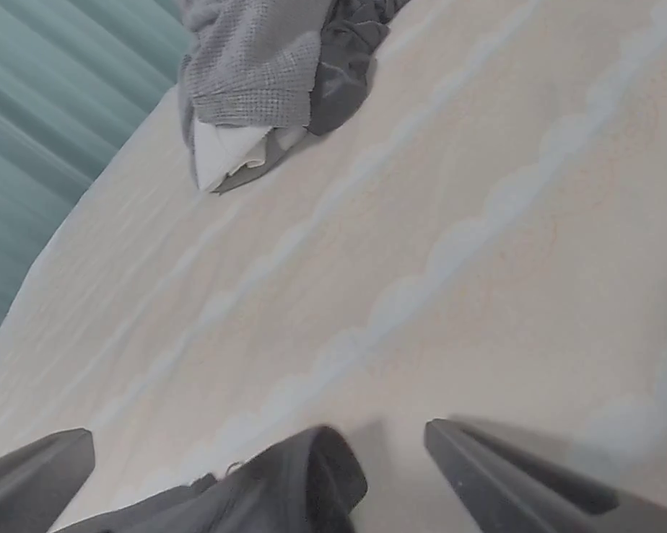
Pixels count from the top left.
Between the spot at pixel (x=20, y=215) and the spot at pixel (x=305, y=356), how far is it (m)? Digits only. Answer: 1.935
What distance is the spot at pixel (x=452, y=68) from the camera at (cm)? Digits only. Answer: 18.4
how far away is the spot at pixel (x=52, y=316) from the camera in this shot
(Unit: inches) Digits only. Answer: 19.0
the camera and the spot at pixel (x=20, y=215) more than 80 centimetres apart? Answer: Yes
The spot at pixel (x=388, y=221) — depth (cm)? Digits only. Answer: 16.0
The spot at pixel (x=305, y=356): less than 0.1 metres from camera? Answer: No
